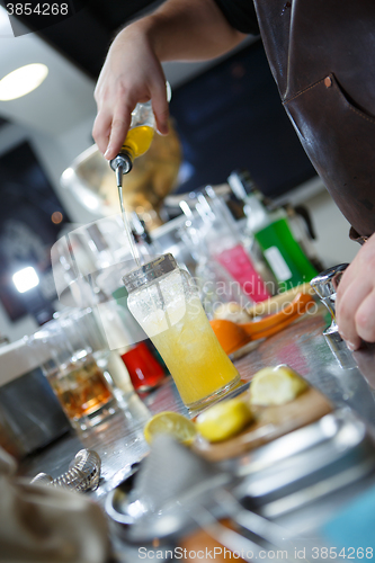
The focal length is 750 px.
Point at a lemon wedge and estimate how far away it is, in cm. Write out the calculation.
Location: (276, 385)
Edges: (250, 391), (303, 380)
Span in the image = √((303 - 250)² + (391 - 380)²) = 54 px
Real span ≈ 5.6 cm
Distance = focal length · real span / span in the image = 750 · 5.6 / 54 = 77.8 cm
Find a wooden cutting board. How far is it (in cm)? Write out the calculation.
Location: (268, 426)
Edges: (202, 455), (327, 399)
Span in the image = √((327 - 202)² + (455 - 399)²) = 137 px
Real span ≈ 13.4 cm
Distance = focal length · real span / span in the image = 750 · 13.4 / 137 = 73.4 cm
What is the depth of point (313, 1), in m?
1.111
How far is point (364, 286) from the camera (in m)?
0.945
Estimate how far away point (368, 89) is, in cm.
109.6
